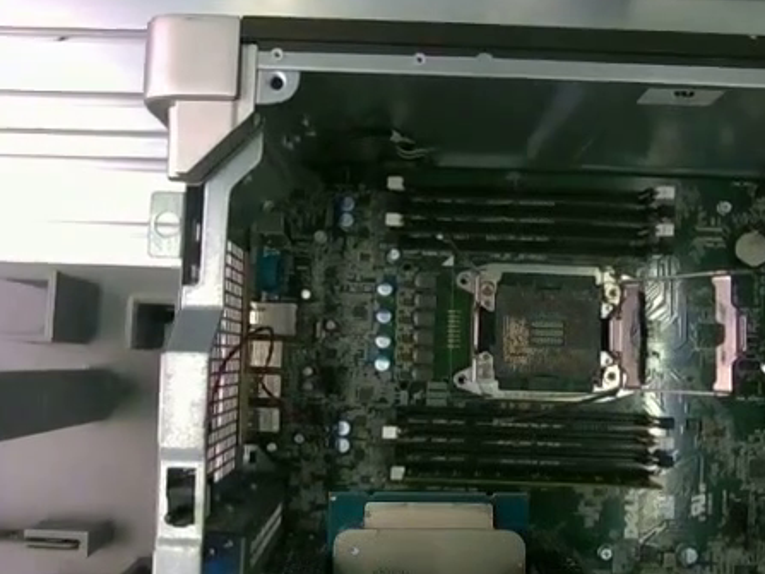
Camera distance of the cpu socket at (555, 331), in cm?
38 cm
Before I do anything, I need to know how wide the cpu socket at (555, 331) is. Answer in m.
0.10 m
